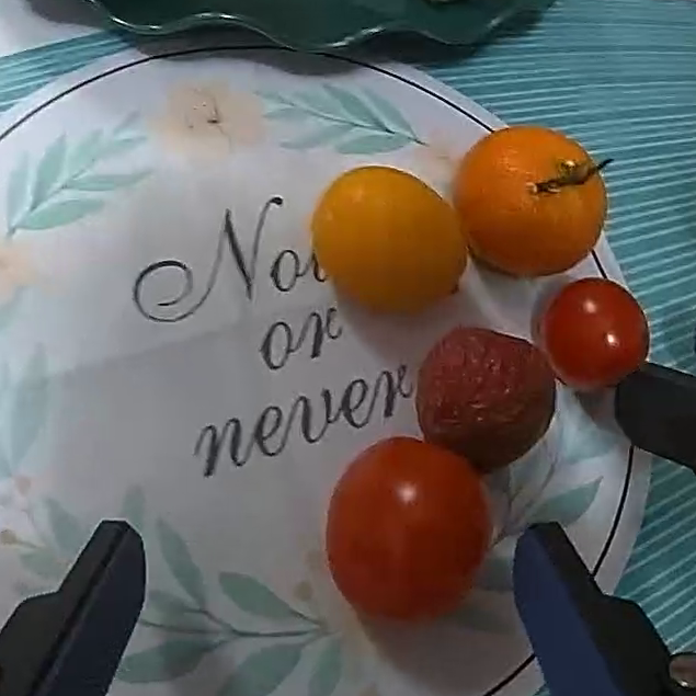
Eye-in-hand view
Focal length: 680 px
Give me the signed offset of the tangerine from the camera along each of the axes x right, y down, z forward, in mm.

(49, -38, 148)

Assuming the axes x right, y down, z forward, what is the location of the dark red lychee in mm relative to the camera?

(33, 7, 132)

